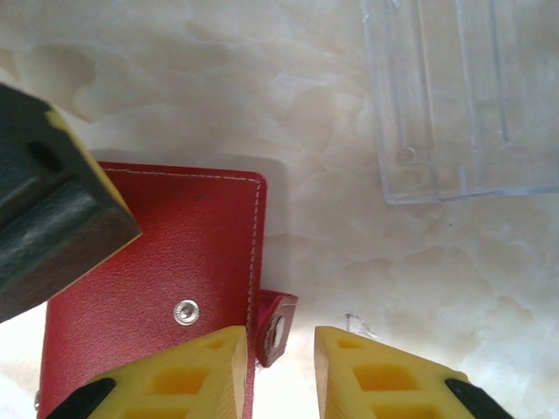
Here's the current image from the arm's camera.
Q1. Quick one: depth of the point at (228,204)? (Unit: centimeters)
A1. about 11.9cm

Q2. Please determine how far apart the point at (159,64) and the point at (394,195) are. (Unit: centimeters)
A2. about 11.0cm

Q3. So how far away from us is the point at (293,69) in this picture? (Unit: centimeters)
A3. about 14.0cm

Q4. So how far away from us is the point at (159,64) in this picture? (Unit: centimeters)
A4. about 13.6cm

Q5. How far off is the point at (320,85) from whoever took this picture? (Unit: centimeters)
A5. about 14.1cm

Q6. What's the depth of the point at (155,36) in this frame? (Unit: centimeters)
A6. about 13.5cm

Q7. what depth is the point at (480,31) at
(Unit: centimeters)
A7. about 14.5cm

